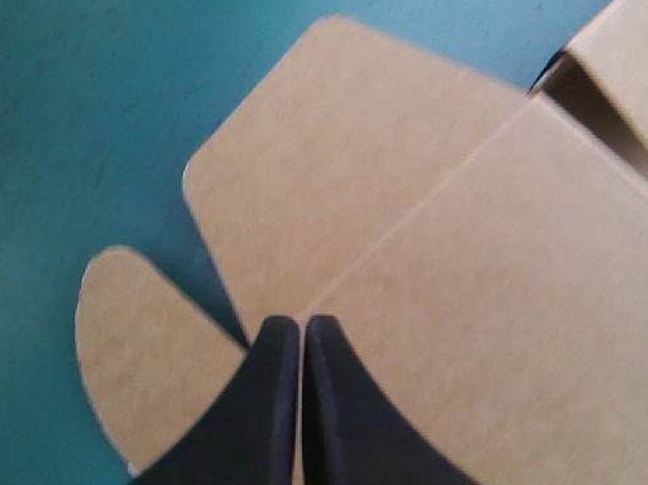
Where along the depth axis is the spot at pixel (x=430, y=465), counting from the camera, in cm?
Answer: 7.6cm
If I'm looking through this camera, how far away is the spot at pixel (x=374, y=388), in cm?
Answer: 9.4cm
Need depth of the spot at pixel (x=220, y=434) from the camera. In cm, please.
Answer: 8.1cm
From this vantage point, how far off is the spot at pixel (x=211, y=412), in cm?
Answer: 8.6cm
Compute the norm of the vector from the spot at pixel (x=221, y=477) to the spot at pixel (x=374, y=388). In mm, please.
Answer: 30mm
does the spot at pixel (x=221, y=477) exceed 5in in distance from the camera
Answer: No
